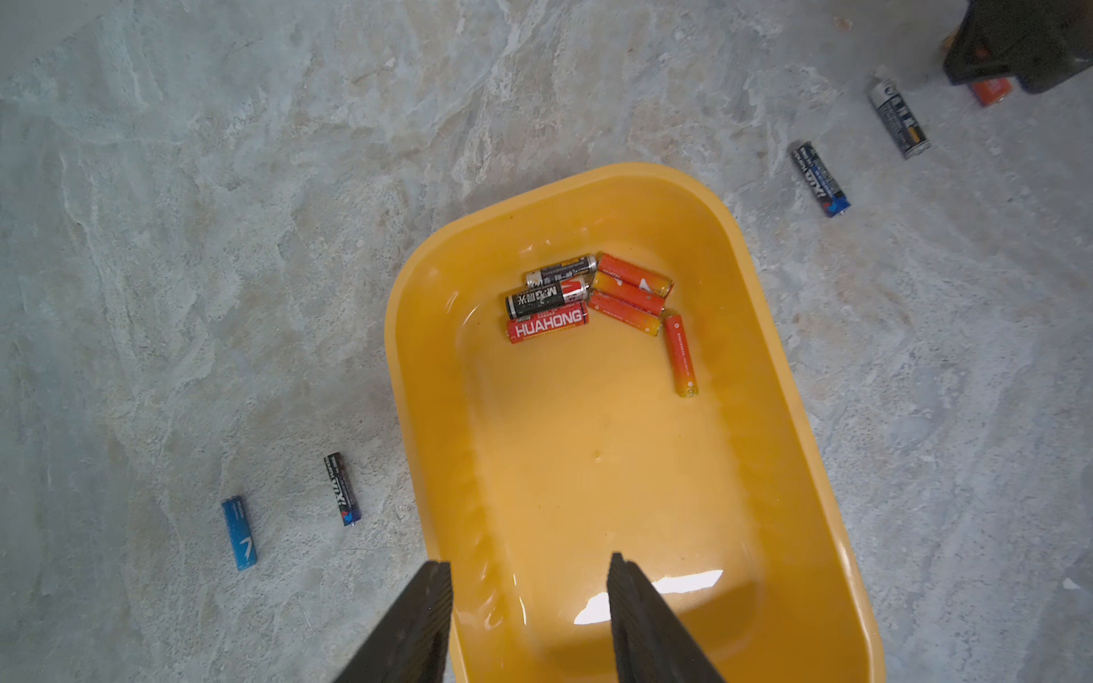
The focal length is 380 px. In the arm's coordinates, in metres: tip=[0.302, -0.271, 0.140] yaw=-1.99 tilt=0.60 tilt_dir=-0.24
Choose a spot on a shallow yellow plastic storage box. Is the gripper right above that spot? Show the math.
Shallow yellow plastic storage box: at (567, 463)
Going straight down, the gripper lands at: (561, 476)
Offset right in the picture ≈ 0.003 m
Offset up in the picture ≈ 0.007 m
Picture right, in the arm's axes = (cos(yaw), sin(yaw)) = (cos(-1.99), sin(-1.99)) = (-0.407, -0.913)
Picture up, in the arm's axes = (-sin(yaw), cos(yaw)) = (0.913, -0.407)
Move = offset right · picture right + offset up · picture up = 0.003 · (-0.407, -0.913) + 0.007 · (0.913, -0.407) = (0.005, -0.006) m
Target = tip + move = (0.302, -0.271) + (0.005, -0.006) = (0.307, -0.277) m
Length of the move = √(0.005² + (-0.006)²) = 0.008 m
Lined up (within 0.02 m)? 0.008 < 0.02, so yes
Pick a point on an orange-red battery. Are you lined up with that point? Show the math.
Orange-red battery: at (601, 302)
Going straight down, the gripper lands at: (561, 476)
Offset right in the picture ≈ 0.024 m
Offset up in the picture ≈ 0.093 m
Picture right, in the arm's axes = (cos(yaw), sin(yaw)) = (cos(-1.99), sin(-1.99)) = (-0.407, -0.913)
Picture up, in the arm's axes = (-sin(yaw), cos(yaw)) = (0.913, -0.407)
Move = offset right · picture right + offset up · picture up = 0.024 · (-0.407, -0.913) + 0.093 · (0.913, -0.407) = (0.075, -0.060) m
Target = tip + move = (0.302, -0.271) + (0.075, -0.060) = (0.377, -0.331) m
Length of the move = √(0.075² + (-0.060)²) = 0.096 m
Lined up (within 0.02 m)? 0.096 ≥ 0.02, so no
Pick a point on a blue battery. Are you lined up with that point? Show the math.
Blue battery: at (233, 506)
Going straight down, the gripper lands at: (561, 476)
Offset right in the picture ≈ -0.206 m
Offset up in the picture ≈ -0.019 m
Picture right, in the arm's axes = (cos(yaw), sin(yaw)) = (cos(-1.99), sin(-1.99)) = (-0.407, -0.913)
Picture up, in the arm's axes = (-sin(yaw), cos(yaw)) = (0.913, -0.407)
Move = offset right · picture right + offset up · picture up = -0.206 · (-0.407, -0.913) + (-0.019) · (0.913, -0.407) = (0.066, 0.196) m
Target = tip + move = (0.302, -0.271) + (0.066, 0.196) = (0.368, -0.075) m
Length of the move = √(0.066² + 0.196²) = 0.207 m
Lined up (within 0.02 m)? 0.207 ≥ 0.02, so no
